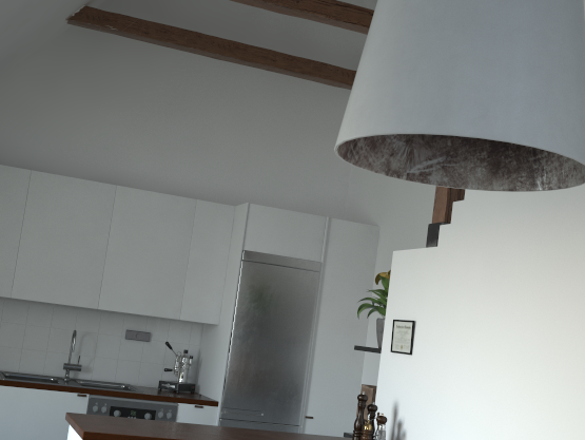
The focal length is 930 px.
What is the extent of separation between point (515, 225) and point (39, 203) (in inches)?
146

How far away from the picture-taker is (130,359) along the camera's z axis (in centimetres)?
722

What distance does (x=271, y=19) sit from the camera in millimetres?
7819

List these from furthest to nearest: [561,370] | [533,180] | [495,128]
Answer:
[561,370], [533,180], [495,128]

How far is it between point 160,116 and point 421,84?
538 cm

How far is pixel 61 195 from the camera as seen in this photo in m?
6.70

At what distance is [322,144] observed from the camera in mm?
7888

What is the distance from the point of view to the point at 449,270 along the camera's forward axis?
4.70m

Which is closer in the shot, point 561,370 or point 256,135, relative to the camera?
point 561,370

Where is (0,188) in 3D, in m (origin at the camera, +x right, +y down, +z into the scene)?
(-2.03, -0.22, 6.56)

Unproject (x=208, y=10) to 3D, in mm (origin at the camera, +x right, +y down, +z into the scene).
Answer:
(-682, -1699, 7643)

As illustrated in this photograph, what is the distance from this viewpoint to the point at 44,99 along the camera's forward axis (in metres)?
7.16

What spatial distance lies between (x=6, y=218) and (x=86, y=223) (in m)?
0.54

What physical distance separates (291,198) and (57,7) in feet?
8.14

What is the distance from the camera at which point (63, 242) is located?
21.9ft

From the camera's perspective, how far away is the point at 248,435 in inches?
187

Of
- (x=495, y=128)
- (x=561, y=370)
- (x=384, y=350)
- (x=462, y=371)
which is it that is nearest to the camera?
(x=495, y=128)

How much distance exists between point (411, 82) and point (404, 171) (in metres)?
0.60

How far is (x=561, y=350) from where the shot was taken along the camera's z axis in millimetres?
3717

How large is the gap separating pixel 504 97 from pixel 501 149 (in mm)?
621

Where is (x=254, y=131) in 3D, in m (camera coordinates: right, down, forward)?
(-0.31, -0.72, 7.70)

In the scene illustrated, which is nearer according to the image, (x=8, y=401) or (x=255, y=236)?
(x=8, y=401)

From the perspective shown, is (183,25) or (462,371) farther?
(183,25)
